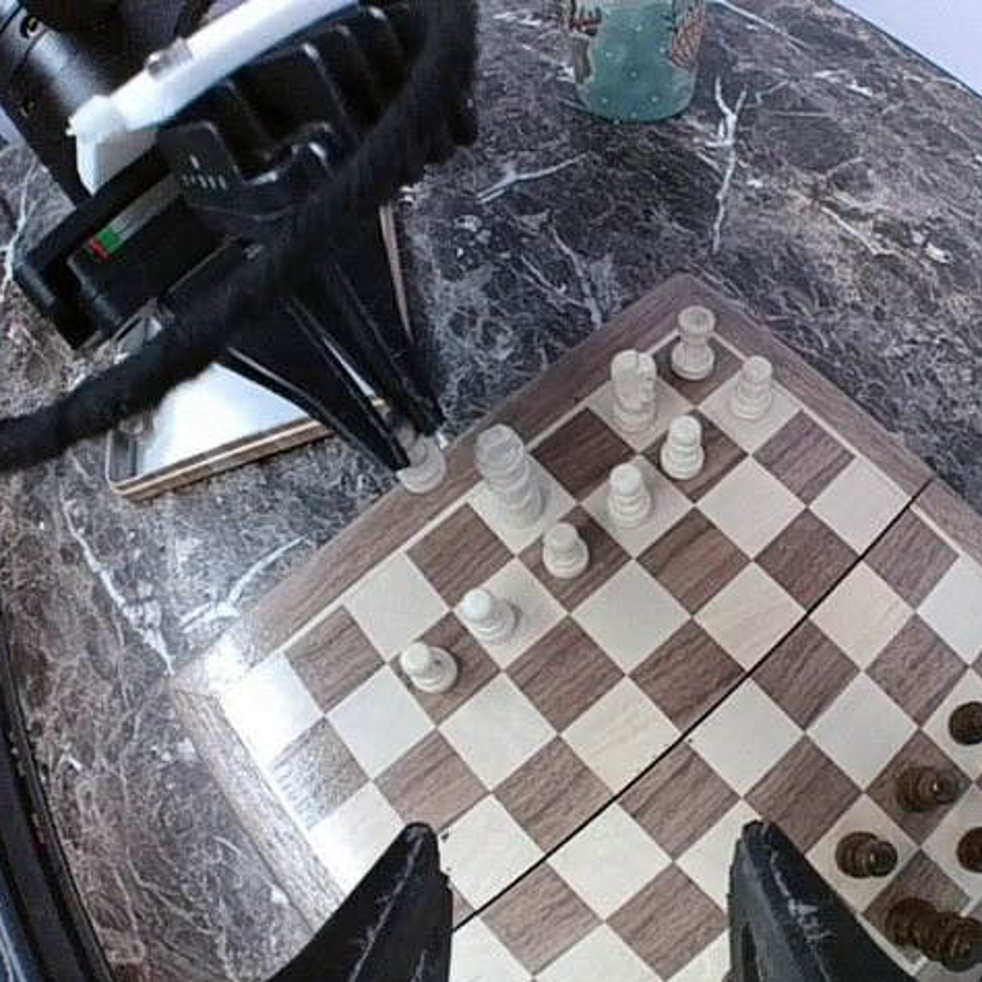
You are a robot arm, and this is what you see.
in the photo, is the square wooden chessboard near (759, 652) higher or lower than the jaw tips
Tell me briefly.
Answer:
The square wooden chessboard near (759, 652) is higher in the photo.
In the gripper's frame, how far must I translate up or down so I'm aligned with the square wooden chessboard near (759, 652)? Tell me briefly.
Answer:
Move 6.3 cm down.
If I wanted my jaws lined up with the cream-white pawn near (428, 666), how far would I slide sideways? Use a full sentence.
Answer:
The horizontal offset in the image from the tool tip to the cream-white pawn near (428, 666) is 5.1 cm left.
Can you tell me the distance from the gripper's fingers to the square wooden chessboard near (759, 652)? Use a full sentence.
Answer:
The Euclidean distance from the gripper fingertips to the square wooden chessboard near (759, 652) is 15.5 cm.
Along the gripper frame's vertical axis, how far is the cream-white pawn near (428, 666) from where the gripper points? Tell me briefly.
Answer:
Move the gripper 5.5 cm down.
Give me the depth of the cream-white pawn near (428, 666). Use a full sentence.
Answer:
The z-distance from the camera to the cream-white pawn near (428, 666) is 21.8 cm.
